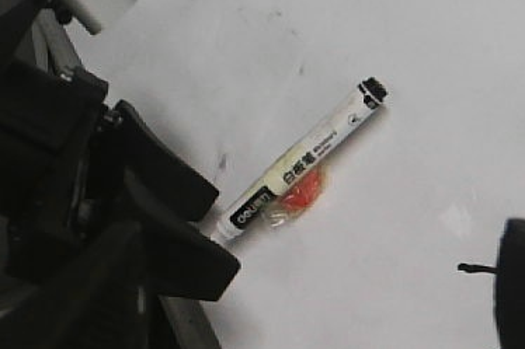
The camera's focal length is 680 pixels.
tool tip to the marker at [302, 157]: 24 cm
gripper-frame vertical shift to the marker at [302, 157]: down: 9 cm
